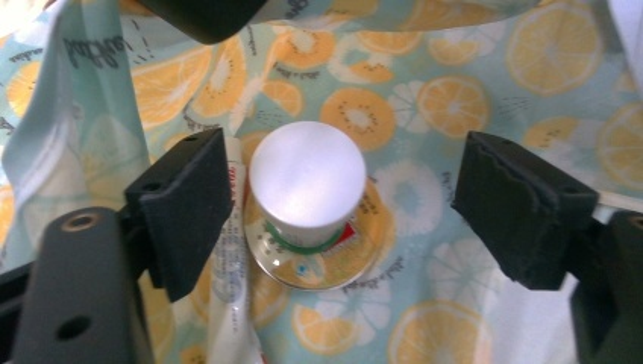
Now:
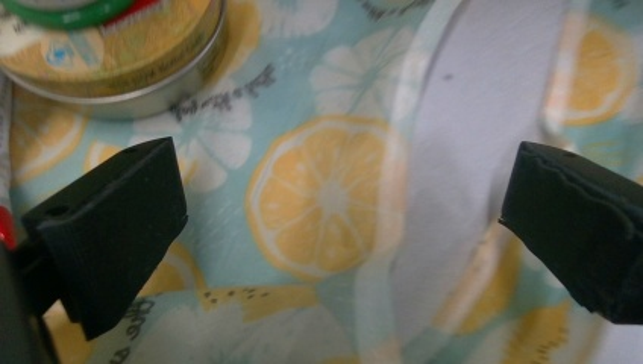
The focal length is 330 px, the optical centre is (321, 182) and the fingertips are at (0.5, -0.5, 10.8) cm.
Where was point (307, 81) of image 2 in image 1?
[424, 269]
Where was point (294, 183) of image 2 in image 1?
[417, 343]
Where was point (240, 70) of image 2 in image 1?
[383, 261]
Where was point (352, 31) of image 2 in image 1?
[451, 233]
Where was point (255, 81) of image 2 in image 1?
[391, 267]
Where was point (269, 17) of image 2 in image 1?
[400, 222]
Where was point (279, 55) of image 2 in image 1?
[406, 248]
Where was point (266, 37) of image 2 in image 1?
[398, 236]
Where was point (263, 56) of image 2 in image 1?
[396, 250]
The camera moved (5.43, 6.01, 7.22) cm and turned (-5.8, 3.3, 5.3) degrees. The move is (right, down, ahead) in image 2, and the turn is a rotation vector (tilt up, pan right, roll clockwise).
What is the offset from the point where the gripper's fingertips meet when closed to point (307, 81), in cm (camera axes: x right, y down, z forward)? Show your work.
Same point in image 1: (424, 269)
Lens distortion: small
Without the rotation = (424, 269) rotated by (5.8, -3.3, -5.3) degrees = (407, 224)
Disparity in y = 224 - 81 = 143 px
Pixels from centre = 224 - 182 = 42 px
Depth = (focal length * move down - pixels from centre * move ahead) / disparity = (330 * 6.01 - 42 * 7.22) / 143 = (1983.3 - 303.24) / 143 = 1680.06 / 143 = 11.7 cm
Right of the camera = (x - centre x) * depth / focal length = (307 - 321) * 11.7 / 330 = -0.5 cm
Down from the camera = (y - centre y) * depth / focal length = (81 - 182) * 11.7 / 330 = -3.6 cm
Offset = (right, down, depth) - fingertips = (-0.5, -3.6, 11.7) - (0.5, -0.5, 10.8) = (-1.0, -3.1, 0.9) cm
Between the fingers? no
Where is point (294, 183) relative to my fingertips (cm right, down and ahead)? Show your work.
Same point in image 1: (417, 343)
Lens distortion: small
Without the rotation = (417, 343) rotated by (5.8, -3.3, -5.3) degrees = (405, 293)
Disparity in x = 405 - 294 = 111 px
Pixels from centre = 405 - 321 = 84 px
Depth = (focal length * move right - pixels from centre * move ahead) / disparity = (330 * 5.43 - 84 * 7.22) / 111 = (1791.9 - 606.48) / 111 = 1185.42 / 111 = 10.7 cm
Right of the camera = (x - centre x) * depth / focal length = (294 - 321) * 10.7 / 330 = -0.9 cm
Down from the camera = (y - centre y) * depth / focal length = (183 - 182) * 10.7 / 330 = 0.0 cm
Offset = (right, down, depth) - fingertips = (-0.9, 0.0, 10.7) - (0.5, -0.5, 10.8) = (-1.4, 0.5, -0.1) cm
Between the fingers? yes
